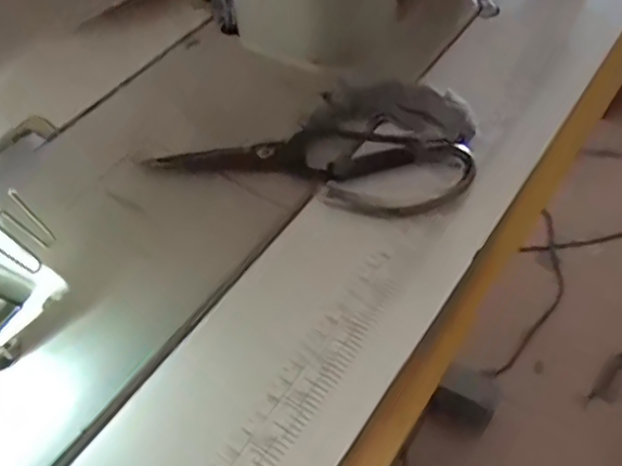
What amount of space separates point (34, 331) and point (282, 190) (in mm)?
153

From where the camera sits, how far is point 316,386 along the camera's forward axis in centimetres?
30.6

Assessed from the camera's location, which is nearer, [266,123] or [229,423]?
[229,423]

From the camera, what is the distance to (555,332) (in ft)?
4.33

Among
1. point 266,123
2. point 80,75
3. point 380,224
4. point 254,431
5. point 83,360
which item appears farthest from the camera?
point 80,75

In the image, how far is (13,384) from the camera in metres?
0.32

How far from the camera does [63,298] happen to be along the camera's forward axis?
13.75 inches

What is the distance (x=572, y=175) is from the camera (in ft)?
4.71

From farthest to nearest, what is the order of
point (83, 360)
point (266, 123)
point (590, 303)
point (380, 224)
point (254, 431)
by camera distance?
point (590, 303) → point (266, 123) → point (380, 224) → point (83, 360) → point (254, 431)

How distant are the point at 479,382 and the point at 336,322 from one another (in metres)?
0.76

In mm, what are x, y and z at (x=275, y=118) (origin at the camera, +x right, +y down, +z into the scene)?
(-24, -77, 441)

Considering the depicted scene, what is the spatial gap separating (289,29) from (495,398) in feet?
2.48

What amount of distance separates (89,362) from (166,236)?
0.275 feet

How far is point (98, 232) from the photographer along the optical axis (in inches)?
14.69

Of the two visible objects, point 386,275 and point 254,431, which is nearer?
point 254,431

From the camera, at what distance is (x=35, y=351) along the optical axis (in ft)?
1.08

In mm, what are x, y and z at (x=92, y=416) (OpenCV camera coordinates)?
(-101, 85, 303)

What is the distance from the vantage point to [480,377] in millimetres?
1029

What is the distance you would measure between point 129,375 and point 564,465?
33.41 inches

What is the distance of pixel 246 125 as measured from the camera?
0.46 metres

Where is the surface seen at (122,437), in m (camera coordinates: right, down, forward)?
(-0.085, 0.093, 0.297)

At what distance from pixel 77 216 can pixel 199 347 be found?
11.7 cm

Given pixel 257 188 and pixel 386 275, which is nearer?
pixel 386 275
